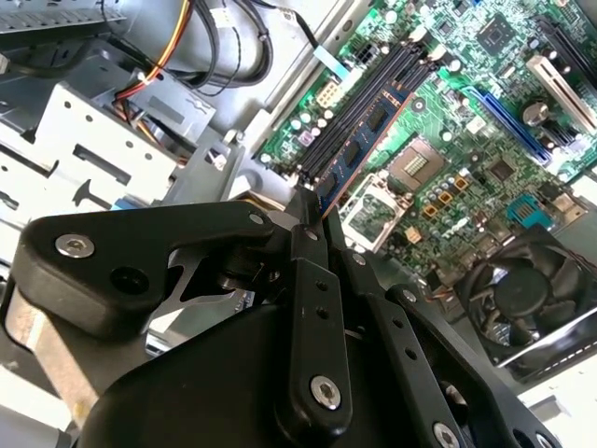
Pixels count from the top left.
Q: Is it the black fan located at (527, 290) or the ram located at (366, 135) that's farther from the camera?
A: I'd go with the black fan.
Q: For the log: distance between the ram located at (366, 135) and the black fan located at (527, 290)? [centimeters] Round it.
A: ~23 centimeters
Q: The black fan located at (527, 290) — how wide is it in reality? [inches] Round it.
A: 4 inches wide.
